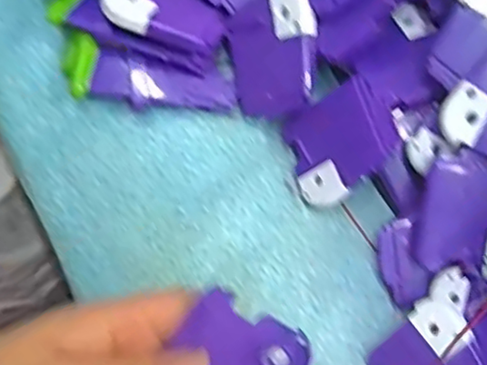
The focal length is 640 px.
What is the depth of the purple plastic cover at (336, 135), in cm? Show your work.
Endpoints: (297, 190), (393, 108)
Actual span ≈ 6.6 cm
Span in the image = √((393 - 297)² + (190 - 108)²) = 126 px
Distance from the camera = focal length × actual span / span in the image = 640 × 6.6 / 126 = 33.5 cm
